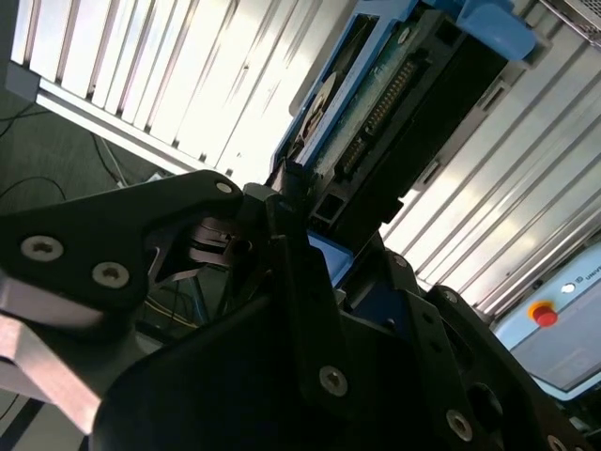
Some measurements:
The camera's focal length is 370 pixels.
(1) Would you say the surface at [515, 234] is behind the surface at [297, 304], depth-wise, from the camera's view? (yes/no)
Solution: Yes
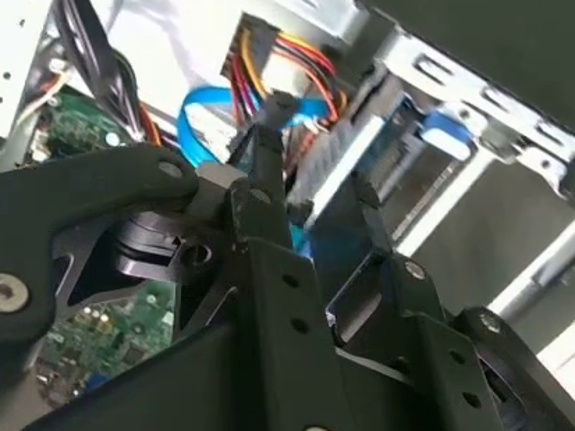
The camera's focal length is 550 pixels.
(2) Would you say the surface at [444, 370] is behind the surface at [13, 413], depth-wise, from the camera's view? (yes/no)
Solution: Yes
